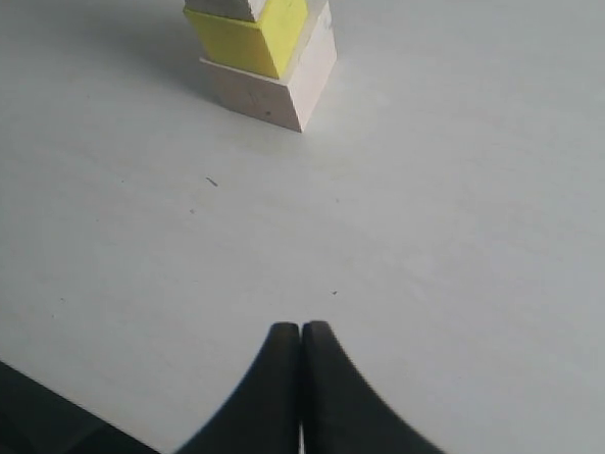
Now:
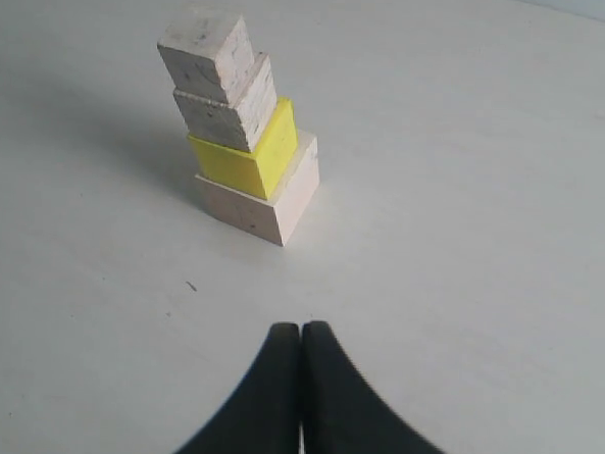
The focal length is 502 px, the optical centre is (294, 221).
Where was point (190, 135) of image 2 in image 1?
[186, 8]
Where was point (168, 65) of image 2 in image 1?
out of view
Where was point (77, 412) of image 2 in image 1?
[114, 310]
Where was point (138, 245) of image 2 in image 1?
[152, 144]
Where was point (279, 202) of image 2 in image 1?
[292, 80]
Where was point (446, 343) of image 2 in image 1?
[481, 217]
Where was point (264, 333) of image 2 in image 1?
[290, 222]
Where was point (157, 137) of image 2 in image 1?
[157, 26]
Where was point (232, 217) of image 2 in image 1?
[245, 105]
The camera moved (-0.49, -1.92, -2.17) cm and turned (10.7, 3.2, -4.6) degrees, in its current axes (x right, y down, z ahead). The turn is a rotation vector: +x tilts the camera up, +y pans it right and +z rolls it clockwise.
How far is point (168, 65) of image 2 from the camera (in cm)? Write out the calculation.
In image 1: out of view, so can't triangulate
Depth ~ 31.5 cm
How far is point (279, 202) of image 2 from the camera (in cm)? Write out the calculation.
In image 1: (292, 80)
Lens distortion: small
With the camera's turn undone = (292, 80) rotated by (-10.7, -3.2, 4.6) degrees = (272, 176)
Disparity in y = 176 - 202 = -26 px
Pixels from centre = 176 - 221 = -45 px
Depth = (focal length * move down - pixels from centre * move ahead) / disparity = (502 * (-1.92) - (-45) * (-2.17)) / (-26) = (-963.84 - 97.65) / (-26) = -1061.49 / (-26) = 40.8 cm
